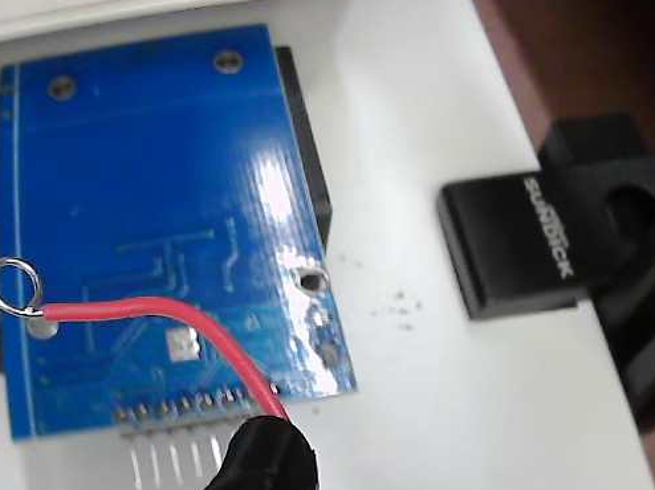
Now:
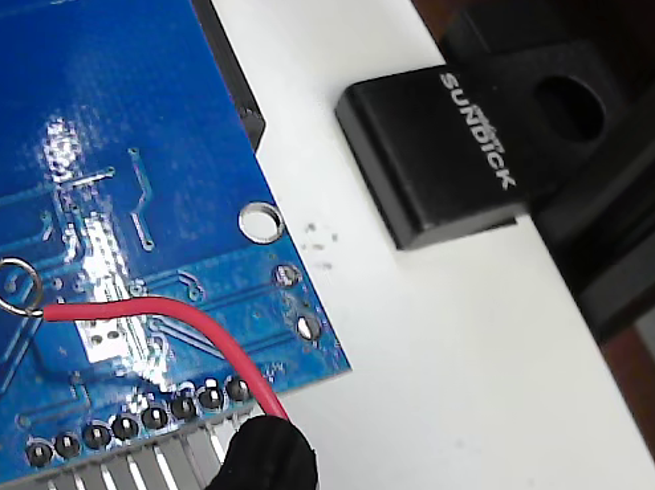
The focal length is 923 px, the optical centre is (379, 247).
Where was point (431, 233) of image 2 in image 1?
[496, 308]
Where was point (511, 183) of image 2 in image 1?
[569, 273]
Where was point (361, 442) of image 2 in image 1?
[409, 468]
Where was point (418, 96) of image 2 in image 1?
[500, 195]
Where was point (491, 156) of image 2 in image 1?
[556, 250]
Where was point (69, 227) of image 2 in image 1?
[174, 268]
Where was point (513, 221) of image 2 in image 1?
[574, 305]
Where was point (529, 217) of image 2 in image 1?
[590, 303]
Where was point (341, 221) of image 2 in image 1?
[426, 293]
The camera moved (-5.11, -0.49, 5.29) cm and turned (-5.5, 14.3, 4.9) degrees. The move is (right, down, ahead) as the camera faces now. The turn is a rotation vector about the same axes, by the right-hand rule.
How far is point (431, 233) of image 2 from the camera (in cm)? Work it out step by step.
Same point in image 1: (496, 308)
Lens distortion: small
With the camera's turn undone = (496, 308) rotated by (5.5, -14.3, -4.9) degrees = (266, 219)
Shift in x = 266 − 431 = -165 px
Pixels from centre = 266 − 379 = -113 px
Depth = (focal length × move right − pixels from centre × move ahead) / shift = (923 × (-5.11) − (-113) × 5.29) / (-165) = (-4716.53 − (-597.77)) / (-165) = -4118.76 / (-165) = 25.0 cm
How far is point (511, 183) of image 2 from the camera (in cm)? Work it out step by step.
Same point in image 1: (569, 273)
Lens distortion: small
With the camera's turn undone = (569, 273) rotated by (5.5, -14.3, -4.9) degrees = (334, 178)
Shift in x = 334 − 511 = -177 px
Pixels from centre = 334 − 379 = -45 px
Depth = (focal length × move right − pixels from centre × move ahead) / shift = (923 × (-5.11) − (-45) × 5.29) / (-177) = (-4716.53 − (-238.05)) / (-177) = -4478.48 / (-177) = 25.3 cm
